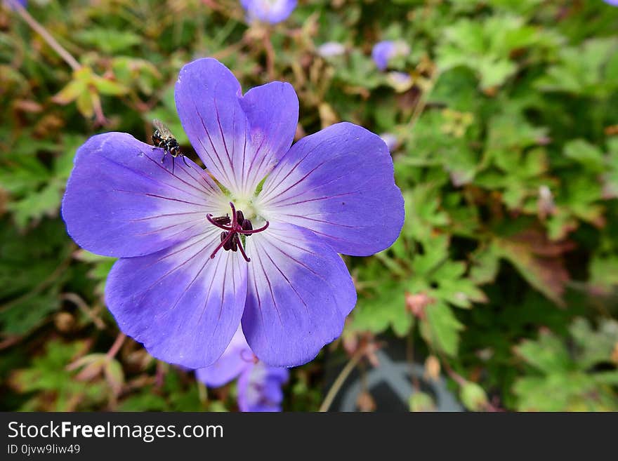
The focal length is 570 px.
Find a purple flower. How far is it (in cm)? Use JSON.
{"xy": [217, 218], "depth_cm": 8.9}
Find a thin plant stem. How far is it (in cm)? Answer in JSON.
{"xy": [340, 380], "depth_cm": 13.4}
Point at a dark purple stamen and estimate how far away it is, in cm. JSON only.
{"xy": [234, 231], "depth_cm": 8.6}
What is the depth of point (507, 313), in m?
0.140
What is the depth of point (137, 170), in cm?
8.2
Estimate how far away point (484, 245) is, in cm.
13.2
